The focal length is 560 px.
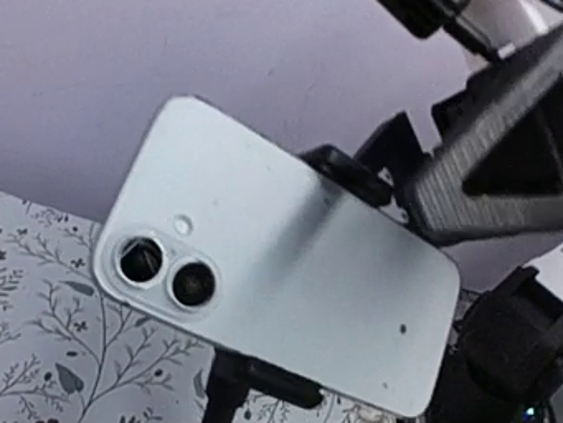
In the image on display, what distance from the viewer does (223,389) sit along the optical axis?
10.38 inches

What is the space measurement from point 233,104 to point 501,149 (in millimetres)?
414

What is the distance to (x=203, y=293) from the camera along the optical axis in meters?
0.168

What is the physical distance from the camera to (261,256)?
181mm

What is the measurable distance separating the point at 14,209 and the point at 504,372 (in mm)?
498

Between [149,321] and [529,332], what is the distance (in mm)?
307

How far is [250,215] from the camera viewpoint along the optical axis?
0.592 feet

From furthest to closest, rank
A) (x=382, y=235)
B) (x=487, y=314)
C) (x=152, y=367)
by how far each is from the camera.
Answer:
(x=152, y=367), (x=487, y=314), (x=382, y=235)

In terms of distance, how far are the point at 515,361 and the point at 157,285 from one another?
0.287 metres

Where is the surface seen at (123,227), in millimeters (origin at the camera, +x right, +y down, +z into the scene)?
(-46, 4, 159)

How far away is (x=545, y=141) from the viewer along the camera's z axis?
0.536 feet

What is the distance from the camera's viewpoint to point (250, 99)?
555 millimetres

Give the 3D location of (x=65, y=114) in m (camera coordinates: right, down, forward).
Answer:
(-0.234, -0.107, 0.577)

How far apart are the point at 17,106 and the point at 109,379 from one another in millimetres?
345

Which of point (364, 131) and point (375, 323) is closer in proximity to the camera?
point (375, 323)

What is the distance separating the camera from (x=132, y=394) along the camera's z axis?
39.7 centimetres

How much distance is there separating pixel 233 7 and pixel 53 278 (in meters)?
0.304

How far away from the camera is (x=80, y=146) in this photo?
1.941 ft

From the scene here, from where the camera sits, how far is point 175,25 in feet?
1.720

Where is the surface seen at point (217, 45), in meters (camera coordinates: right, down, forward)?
(-0.061, -0.162, 0.531)

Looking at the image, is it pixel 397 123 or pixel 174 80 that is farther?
pixel 174 80

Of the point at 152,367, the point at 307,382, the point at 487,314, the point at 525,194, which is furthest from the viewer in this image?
the point at 152,367
